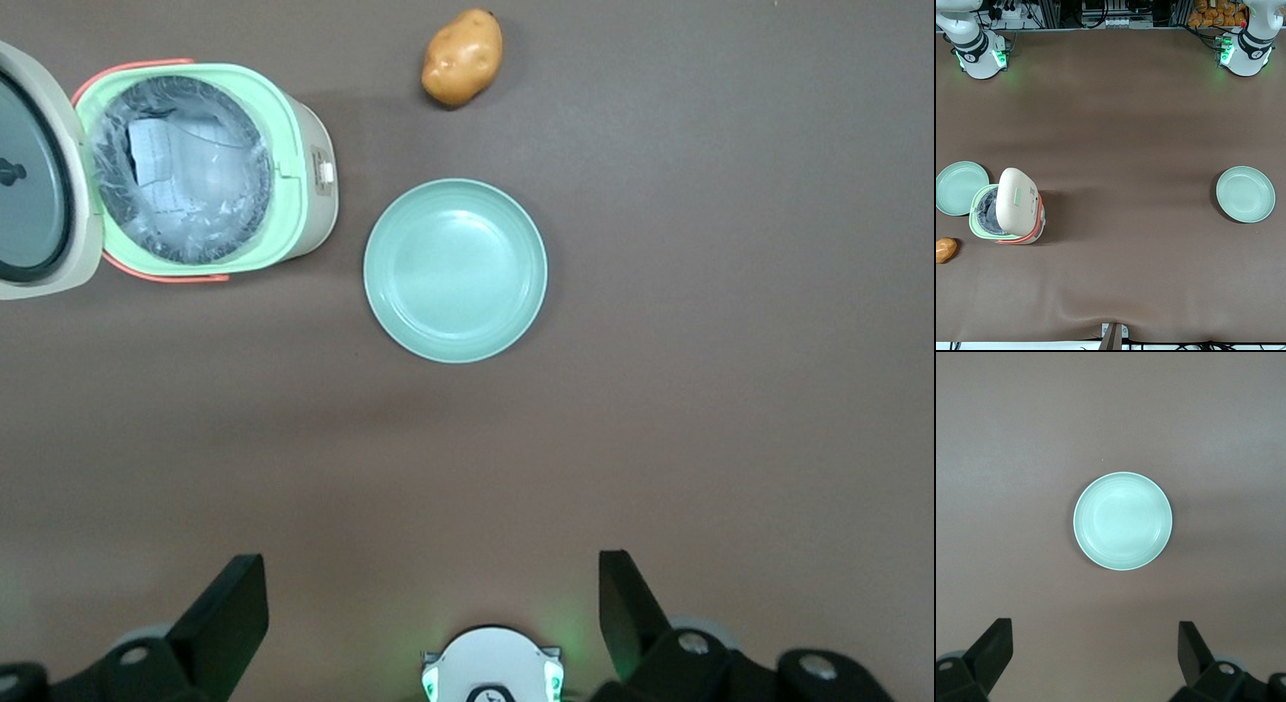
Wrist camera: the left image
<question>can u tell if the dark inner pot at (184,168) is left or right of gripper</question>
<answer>Left.</answer>
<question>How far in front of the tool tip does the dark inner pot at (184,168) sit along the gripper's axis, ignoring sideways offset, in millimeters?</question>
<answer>302 millimeters.</answer>
